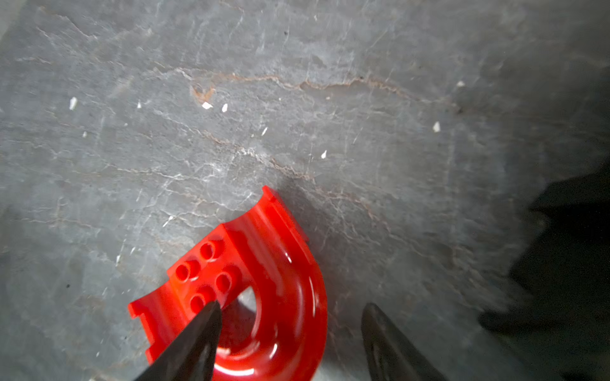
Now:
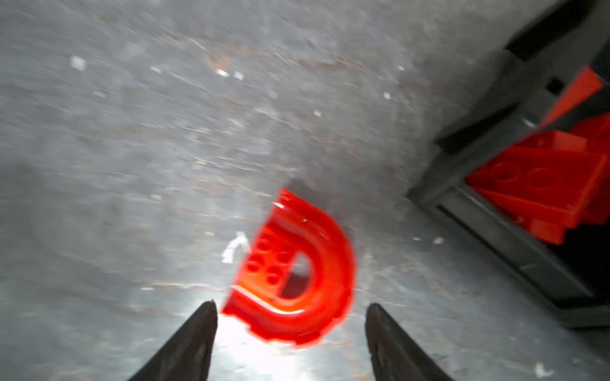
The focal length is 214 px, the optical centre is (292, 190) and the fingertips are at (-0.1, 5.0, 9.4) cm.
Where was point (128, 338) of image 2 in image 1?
out of view
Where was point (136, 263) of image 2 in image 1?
[86, 343]
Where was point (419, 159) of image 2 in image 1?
[503, 235]
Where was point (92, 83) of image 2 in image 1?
[80, 124]
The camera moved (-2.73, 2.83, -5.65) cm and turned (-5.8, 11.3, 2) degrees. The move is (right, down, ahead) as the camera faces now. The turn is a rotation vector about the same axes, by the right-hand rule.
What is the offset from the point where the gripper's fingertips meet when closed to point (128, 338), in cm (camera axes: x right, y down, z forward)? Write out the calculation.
In image 1: out of view, so can't triangulate
Depth ≈ 17.0 cm
Right of the camera ≈ -13.1 cm
Down from the camera ≈ 11.1 cm
Offset = (right, down, depth) - fingertips = (-13.1, 11.1, 17.0) - (-0.1, 5.0, 9.4) = (-13.0, 6.1, 7.6) cm
Between the fingers? no
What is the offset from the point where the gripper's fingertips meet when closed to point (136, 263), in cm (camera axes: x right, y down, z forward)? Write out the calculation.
In image 1: (86, 343)
Lens distortion: small
Corrected for the turn = (86, 343) rotated by (5.8, -11.3, -2) degrees = (14, 353)
Disparity in x = 14 - 136 = -122 px
Pixels from centre = 14 - 292 = -278 px
Depth = (focal length · move right - pixels from centre · move ahead) / disparity = (214 · (-2.73) - (-278) · (-5.65)) / (-122) = (-584.22 - 1570.7) / (-122) = -2154.92 / (-122) = 17.7 cm
Right of the camera ≈ -12.9 cm
Down from the camera ≈ 5.6 cm
Offset = (right, down, depth) - fingertips = (-12.9, 5.6, 17.7) - (-0.1, 5.0, 9.4) = (-12.8, 0.6, 8.3) cm
Between the fingers? no
